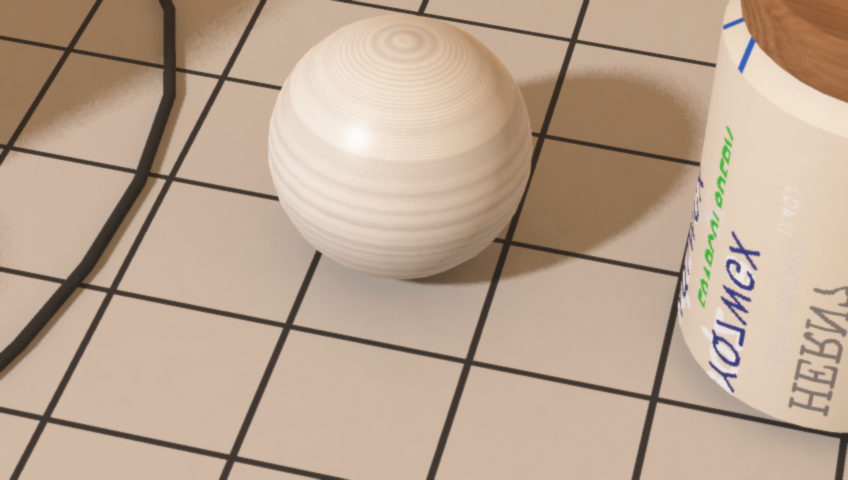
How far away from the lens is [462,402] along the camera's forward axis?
530mm

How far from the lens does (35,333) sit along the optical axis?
53.9cm

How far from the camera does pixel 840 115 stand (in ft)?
1.524

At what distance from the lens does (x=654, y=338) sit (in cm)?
55.0

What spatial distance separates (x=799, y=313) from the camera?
1.638 ft

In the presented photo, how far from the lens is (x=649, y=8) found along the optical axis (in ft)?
2.158

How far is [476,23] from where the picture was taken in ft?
2.127

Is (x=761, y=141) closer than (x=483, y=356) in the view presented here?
Yes

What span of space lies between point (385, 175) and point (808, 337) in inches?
4.18

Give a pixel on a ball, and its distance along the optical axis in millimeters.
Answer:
(400, 146), 517 millimeters

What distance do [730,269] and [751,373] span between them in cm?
2.8

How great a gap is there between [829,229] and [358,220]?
0.375 feet

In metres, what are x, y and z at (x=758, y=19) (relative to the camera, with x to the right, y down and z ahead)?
(0.073, -0.048, 0.473)

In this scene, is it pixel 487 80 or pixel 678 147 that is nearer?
pixel 487 80

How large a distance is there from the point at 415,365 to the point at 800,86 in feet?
0.415

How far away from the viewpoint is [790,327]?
503 millimetres

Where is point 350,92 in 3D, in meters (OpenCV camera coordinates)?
(-0.018, -0.035, 0.521)

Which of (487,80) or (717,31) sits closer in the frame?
(487,80)
